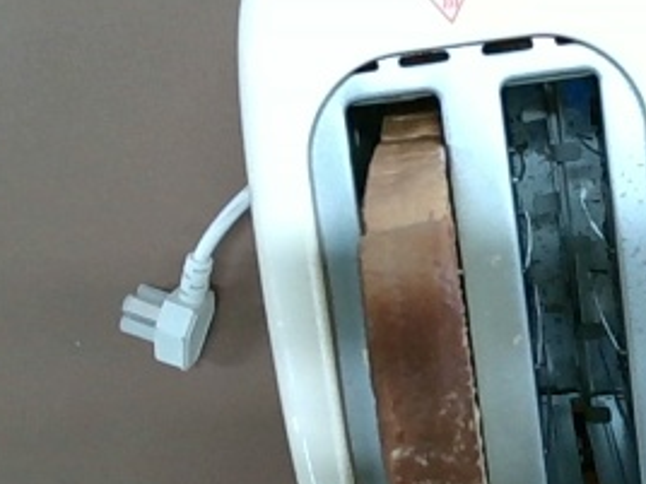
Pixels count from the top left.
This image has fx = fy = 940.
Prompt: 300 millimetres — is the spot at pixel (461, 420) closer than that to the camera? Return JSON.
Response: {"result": true}

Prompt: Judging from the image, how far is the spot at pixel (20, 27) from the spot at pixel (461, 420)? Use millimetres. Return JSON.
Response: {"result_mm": 332}

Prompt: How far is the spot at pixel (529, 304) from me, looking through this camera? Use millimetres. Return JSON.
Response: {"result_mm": 256}

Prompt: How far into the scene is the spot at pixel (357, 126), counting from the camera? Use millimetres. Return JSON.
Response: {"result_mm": 256}

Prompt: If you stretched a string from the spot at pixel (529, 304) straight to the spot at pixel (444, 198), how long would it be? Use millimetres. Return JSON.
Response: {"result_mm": 67}

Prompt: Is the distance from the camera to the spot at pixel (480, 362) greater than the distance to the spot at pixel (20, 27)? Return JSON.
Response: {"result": false}

